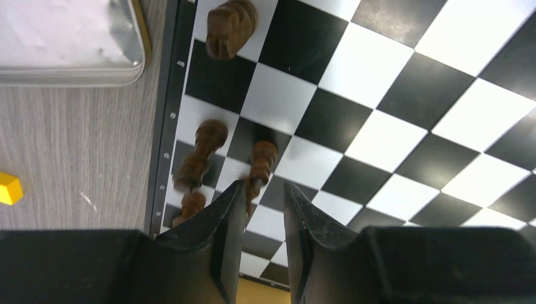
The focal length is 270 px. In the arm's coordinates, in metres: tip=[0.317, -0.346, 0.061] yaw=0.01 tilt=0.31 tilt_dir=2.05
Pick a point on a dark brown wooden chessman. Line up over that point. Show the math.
Dark brown wooden chessman: pixel (265, 149)
Spot straight below the gripper: (262, 186)
Error right in the image: about -0.002 m
Error up in the image: about 0.012 m
Image right, in the arm's axes = (cos(yaw), sin(yaw)) = (cos(0.01), sin(0.01)) = (1.000, 0.010)
Image up, in the arm's axes = (-sin(yaw), cos(yaw)) = (-0.010, 1.000)
Move = error right * image right + error up * image up = -0.002 * (1.000, 0.010) + 0.012 * (-0.010, 1.000) = (-0.002, 0.012) m
Goal = tip + move = (0.317, -0.346) + (-0.002, 0.012) = (0.315, -0.334) m
Length of the move = sqrt((-0.002)^2 + 0.012^2) = 0.012 m
Lined up to begin with (within 0.02 m)? 0.012 < 0.02, so yes
